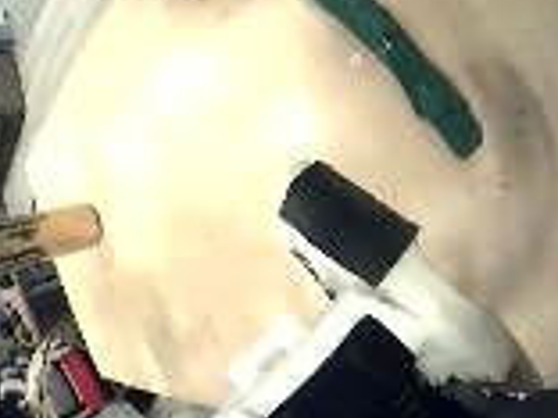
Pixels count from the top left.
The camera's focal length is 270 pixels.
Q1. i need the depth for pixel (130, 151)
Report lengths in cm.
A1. Around 41.1 centimeters

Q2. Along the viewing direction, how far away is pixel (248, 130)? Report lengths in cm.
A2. Around 32.7 centimeters

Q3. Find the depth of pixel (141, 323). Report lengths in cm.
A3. Around 47.9 centimeters

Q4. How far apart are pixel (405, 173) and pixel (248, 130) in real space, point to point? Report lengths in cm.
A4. Around 17.9 centimeters

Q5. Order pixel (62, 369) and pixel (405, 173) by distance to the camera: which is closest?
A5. Pixel (405, 173)

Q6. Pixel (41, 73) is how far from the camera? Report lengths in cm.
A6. Around 166.4 centimeters

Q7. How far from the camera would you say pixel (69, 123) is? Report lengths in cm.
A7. Around 47.4 centimeters

